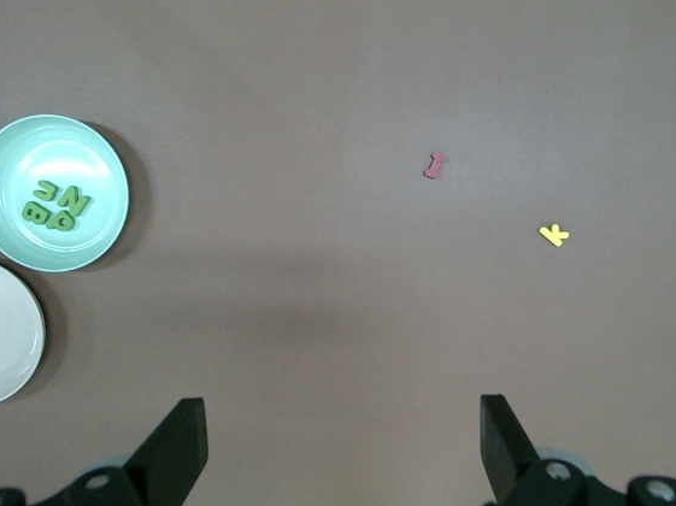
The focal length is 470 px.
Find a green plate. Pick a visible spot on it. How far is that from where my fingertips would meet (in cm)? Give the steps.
Where the fingertips would meet: pixel (344, 400), depth ≈ 16.4 cm
Green plate: pixel (57, 186), depth ≈ 60.2 cm
Ahead = object depth - fingertip depth = 60.2 - 16.4 = 43.8 cm
Right of the fingertips ≈ -40.3 cm
Down from the fingertips ≈ -11.8 cm
Total distance = √(ahead² + right² + down²) = √(43.8² + (-40.3)² + (-11.8)²) = 60.7 cm
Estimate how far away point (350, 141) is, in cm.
59.9
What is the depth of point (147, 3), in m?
0.59
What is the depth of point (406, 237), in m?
0.61
